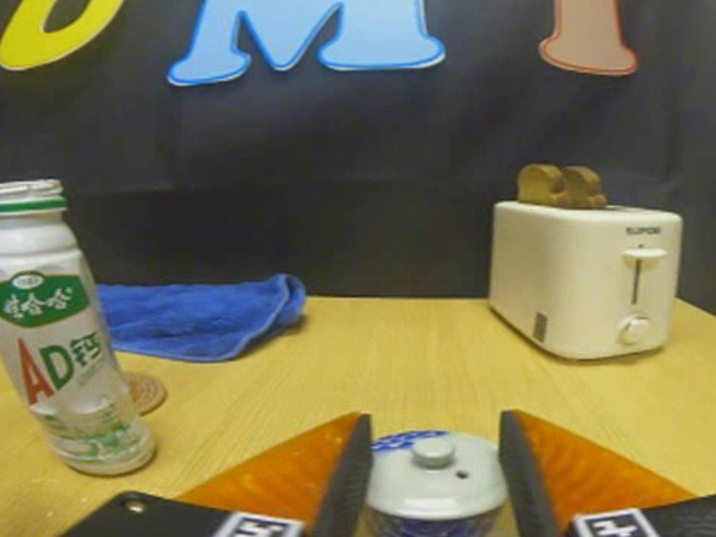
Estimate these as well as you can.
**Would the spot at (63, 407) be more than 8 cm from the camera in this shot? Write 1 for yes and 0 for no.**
1

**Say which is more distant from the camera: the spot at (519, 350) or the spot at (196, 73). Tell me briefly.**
I think the spot at (196, 73).

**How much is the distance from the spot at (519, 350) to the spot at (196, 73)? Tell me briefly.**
Roughly 56.1 cm in a straight line.

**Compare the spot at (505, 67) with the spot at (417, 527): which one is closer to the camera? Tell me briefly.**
Going with the spot at (417, 527).

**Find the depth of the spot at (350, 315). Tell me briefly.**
I'd say 53.9 cm.

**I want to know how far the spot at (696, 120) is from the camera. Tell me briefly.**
That's 47.5 cm.

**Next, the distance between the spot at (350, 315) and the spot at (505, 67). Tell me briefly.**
Roughly 41.7 cm.

